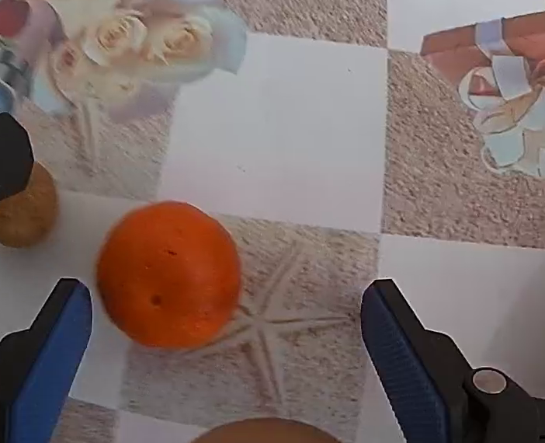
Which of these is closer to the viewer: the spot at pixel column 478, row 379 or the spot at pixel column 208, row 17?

The spot at pixel column 478, row 379 is nearer.

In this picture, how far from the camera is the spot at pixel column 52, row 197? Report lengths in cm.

Approximately 12.5 cm.

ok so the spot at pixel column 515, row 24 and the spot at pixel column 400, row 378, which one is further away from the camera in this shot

The more distant is the spot at pixel column 515, row 24.

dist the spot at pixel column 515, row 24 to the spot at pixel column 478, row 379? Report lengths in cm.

That's roughly 13.4 cm.

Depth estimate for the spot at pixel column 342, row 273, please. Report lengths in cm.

13.5 cm, roughly.

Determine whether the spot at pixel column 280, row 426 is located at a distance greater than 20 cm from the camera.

No.

